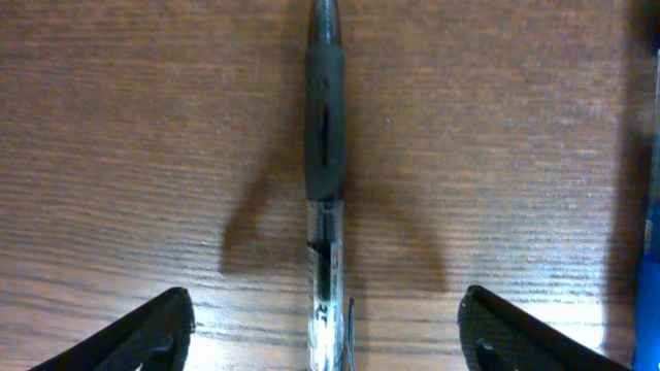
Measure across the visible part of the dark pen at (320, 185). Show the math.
Actual size: about 1.1 cm
Edge pixels: (305, 185), (342, 185)
Size in pixels = 342 - 305 = 37 px
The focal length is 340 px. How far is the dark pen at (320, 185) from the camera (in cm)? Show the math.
Distance = focal length * actual size / size in pixels = 340 * 1.1 / 37 = 10.1 cm
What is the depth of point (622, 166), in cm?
9.6
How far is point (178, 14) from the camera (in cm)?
10.0
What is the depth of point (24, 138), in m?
0.111
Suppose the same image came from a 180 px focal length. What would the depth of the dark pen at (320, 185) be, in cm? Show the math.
Distance = focal length * actual size / size in pixels = 180 * 1.1 / 37 = 5.4 cm
